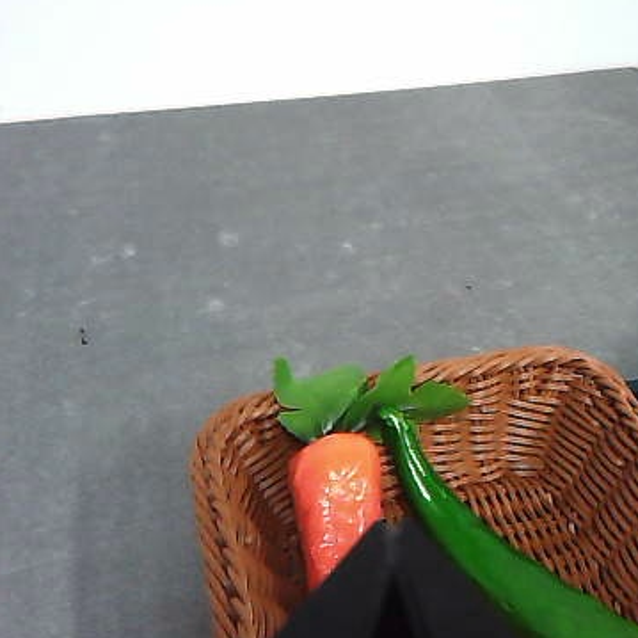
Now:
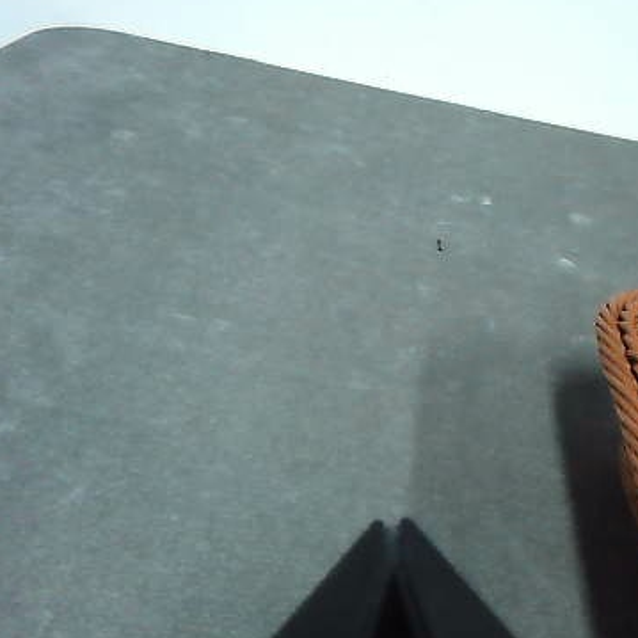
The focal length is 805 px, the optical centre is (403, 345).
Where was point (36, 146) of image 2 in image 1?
out of view
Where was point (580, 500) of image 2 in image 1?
hidden
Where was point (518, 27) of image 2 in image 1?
[115, 25]
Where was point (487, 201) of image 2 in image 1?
[131, 251]
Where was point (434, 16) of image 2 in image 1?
[21, 39]
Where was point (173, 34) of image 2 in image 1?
out of view
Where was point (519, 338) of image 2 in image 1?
[173, 429]
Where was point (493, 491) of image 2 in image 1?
[154, 637]
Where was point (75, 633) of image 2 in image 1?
out of view
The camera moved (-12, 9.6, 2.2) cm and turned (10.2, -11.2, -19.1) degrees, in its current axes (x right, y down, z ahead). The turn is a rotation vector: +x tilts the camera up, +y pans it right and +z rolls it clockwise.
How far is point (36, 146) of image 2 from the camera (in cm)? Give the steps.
In image 1: out of view, so can't triangulate
Depth by eye: about 49.5 cm
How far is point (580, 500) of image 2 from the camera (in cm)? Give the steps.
In image 1: hidden, so can't triangulate
Depth by eye: about 32.2 cm
